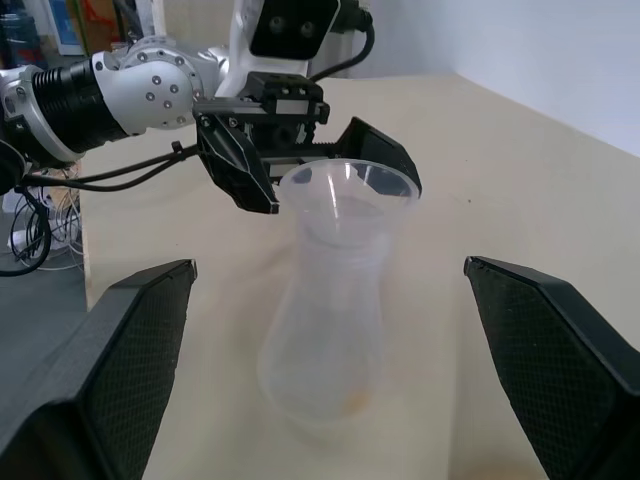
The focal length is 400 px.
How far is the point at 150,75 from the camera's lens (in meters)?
0.251

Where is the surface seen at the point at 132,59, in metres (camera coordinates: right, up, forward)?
(-0.117, 0.116, 0.252)

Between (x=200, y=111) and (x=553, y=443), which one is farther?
(x=200, y=111)

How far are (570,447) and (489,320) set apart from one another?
1.25 inches

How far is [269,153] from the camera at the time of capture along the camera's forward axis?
21.4 cm

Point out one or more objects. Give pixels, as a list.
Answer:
- bottle (326,330)

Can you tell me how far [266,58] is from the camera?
213 millimetres

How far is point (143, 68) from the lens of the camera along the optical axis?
250 mm

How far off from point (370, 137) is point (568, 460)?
0.638 feet

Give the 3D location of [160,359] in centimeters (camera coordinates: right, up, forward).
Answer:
(-3.0, -2.4, 7.7)

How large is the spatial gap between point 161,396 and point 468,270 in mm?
80

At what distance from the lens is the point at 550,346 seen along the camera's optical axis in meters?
0.068

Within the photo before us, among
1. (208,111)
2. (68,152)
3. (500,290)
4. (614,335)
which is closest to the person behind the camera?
(614,335)

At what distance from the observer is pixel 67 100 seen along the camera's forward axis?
0.249 m

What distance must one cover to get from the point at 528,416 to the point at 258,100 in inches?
7.23

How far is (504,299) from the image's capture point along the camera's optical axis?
3.32 inches

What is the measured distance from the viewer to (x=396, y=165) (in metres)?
0.213

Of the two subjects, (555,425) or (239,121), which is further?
(239,121)
